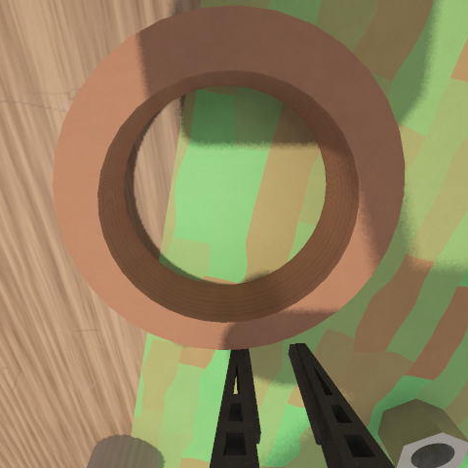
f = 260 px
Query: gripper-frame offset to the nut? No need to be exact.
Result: The fingertips need to go 8 cm to the right, 6 cm down and 0 cm forward.
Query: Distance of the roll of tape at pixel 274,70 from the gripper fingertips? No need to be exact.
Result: The gap is 9 cm.
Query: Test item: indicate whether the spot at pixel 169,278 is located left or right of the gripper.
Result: Pretty sure it's left.
